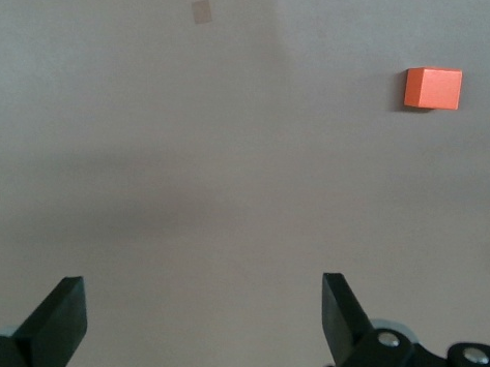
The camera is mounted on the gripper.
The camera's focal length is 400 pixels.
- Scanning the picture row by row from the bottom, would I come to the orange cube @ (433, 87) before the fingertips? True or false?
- False.
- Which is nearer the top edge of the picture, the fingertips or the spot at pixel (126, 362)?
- The fingertips.
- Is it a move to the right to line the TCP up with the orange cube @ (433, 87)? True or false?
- True.
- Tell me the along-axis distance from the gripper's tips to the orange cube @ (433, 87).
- Roughly 331 mm.
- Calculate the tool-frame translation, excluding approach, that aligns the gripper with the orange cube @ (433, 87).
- Right by 256 mm, up by 87 mm.
